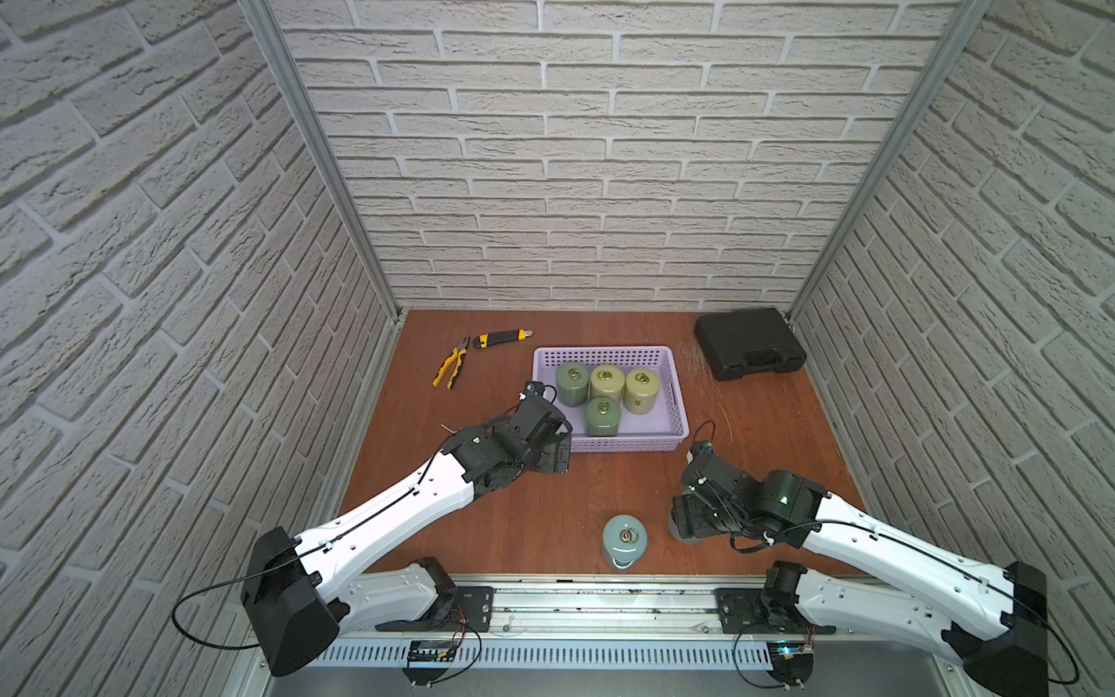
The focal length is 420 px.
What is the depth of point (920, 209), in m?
0.818
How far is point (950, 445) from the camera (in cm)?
75.2
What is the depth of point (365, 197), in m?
0.990
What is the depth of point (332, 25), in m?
0.736
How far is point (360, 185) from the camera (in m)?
0.969
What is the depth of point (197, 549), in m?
0.621
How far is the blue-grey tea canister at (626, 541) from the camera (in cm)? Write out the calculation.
Real span ≈ 8.1 cm
Edge pixels: (603, 541), (648, 541)
Span in pixels = 648 − 603 = 45 px
Distance = focal length × real span / span in pixels = 420 × 8.1 / 45 = 75.6 cm
